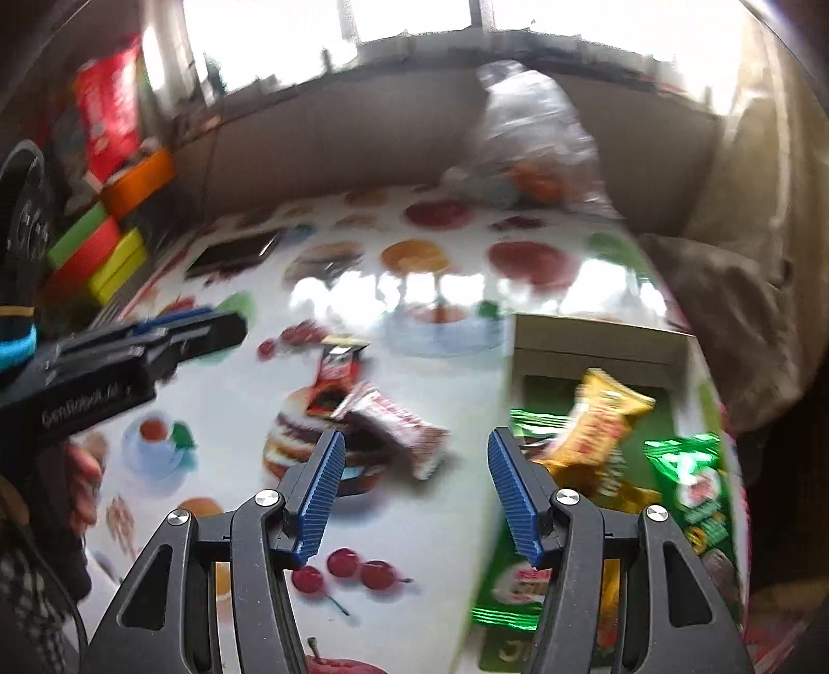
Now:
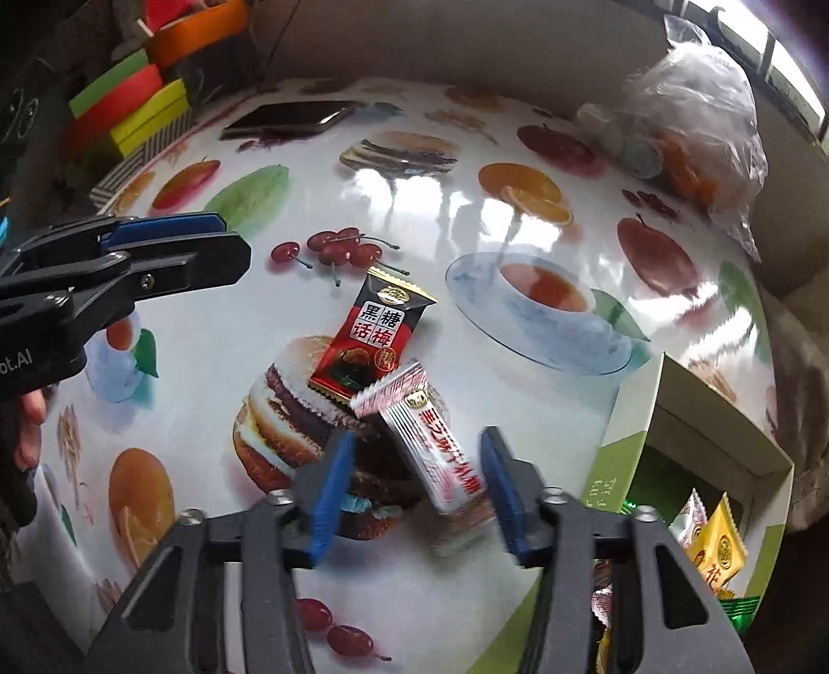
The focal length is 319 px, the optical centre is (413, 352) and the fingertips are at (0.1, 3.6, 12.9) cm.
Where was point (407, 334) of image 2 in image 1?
[357, 365]
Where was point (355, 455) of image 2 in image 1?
[344, 444]
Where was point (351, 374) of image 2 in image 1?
[330, 398]
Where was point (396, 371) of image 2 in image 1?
[355, 387]
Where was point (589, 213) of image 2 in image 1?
[465, 253]
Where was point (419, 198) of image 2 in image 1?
[346, 288]
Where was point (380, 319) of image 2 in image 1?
[338, 361]
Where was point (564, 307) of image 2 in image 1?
[455, 320]
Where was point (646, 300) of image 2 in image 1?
[521, 291]
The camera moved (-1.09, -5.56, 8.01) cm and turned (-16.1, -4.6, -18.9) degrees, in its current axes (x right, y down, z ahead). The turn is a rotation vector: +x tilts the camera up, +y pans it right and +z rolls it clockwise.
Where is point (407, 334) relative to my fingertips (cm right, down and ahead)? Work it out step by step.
In image 1: (357, 365)
Lens distortion: small
Corrected for the turn = (357, 365) rotated by (16.1, 4.6, 18.9) degrees = (395, 260)
Shift in y = 260 - 334 = -74 px
Pixels from centre = 260 - 352 = -92 px
Depth = (focal length × move down - pixels from centre × move ahead) / shift = (319 × (-5.56) - (-92) × 8.01) / (-74) = (-1773.64 - (-736.92)) / (-74) = -1036.72 / (-74) = 14.0 cm
Right of the camera = (x - centre x) × depth / focal length = (407 - 413) × 14.0 / 319 = -0.3 cm
Down from the camera = (y - centre y) × depth / focal length = (334 - 352) × 14.0 / 319 = -0.8 cm
Offset = (right, down, depth) - fingertips = (-0.3, -0.8, 14.0) - (0.1, 3.6, 12.9) = (-0.4, -4.4, 1.1) cm
Between the fingers? no
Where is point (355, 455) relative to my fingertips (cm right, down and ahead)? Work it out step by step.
In image 1: (344, 444)
Lens distortion: small
Corrected for the turn = (344, 444) rotated by (16.1, 4.6, 18.9) degrees = (361, 331)
Shift in y = 331 - 455 = -124 px
Pixels from centre = 331 - 352 = -21 px
Depth = (focal length × move down - pixels from centre × move ahead) / shift = (319 × (-5.56) - (-21) × 8.01) / (-124) = (-1773.64 - (-168.21)) / (-124) = -1605.43 / (-124) = 12.9 cm
Right of the camera ≈ -2.5 cm
Down from the camera ≈ 4.4 cm
Offset = (right, down, depth) - fingertips = (-2.5, 4.4, 12.9) - (0.1, 3.6, 12.9) = (-2.6, 0.8, 0.0) cm
Between the fingers? maybe
